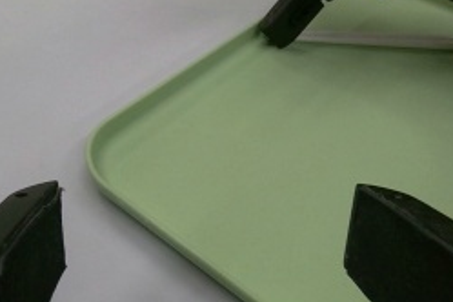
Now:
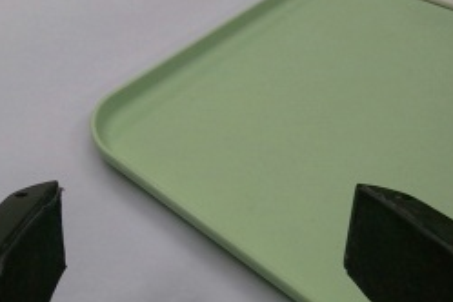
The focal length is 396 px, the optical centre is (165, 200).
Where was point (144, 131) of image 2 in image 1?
[141, 159]
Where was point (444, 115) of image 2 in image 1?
[445, 143]
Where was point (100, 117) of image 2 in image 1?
[96, 143]
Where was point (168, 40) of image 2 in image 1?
[165, 60]
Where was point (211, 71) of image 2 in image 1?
[210, 94]
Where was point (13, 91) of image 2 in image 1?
[4, 113]
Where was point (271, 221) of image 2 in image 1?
[273, 257]
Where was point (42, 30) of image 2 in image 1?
[36, 47]
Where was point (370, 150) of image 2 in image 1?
[372, 180]
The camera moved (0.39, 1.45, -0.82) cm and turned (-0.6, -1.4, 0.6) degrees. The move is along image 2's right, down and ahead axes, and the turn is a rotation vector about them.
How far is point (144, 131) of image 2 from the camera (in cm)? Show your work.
Same point in image 1: (141, 159)
Lens distortion: small
Without the rotation = (141, 159) rotated by (0.6, 1.4, -0.6) degrees = (150, 155)
Shift in y = 155 − 131 = 24 px
Pixels from centre = 155 − 200 = -45 px
Depth = (focal length × move down − pixels from centre × move ahead) ÷ shift = (396 × 1.45 − (-45) × (-0.82)) ÷ 24 = (574.2 − 36.9) ÷ 24 = 537.3 ÷ 24 = 22.4 cm
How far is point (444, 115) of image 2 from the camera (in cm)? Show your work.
Same point in image 1: (445, 143)
Lens distortion: small
Without the rotation = (445, 143) rotated by (0.6, 1.4, -0.6) degrees = (460, 135)
Shift in y = 135 − 115 = 20 px
Pixels from centre = 135 − 200 = -65 px
Depth = (focal length × move down − pixels from centre × move ahead) ÷ shift = (396 × 1.45 − (-65) × (-0.82)) ÷ 20 = (574.2 − 53.3) ÷ 20 = 520.9 ÷ 20 = 26.0 cm
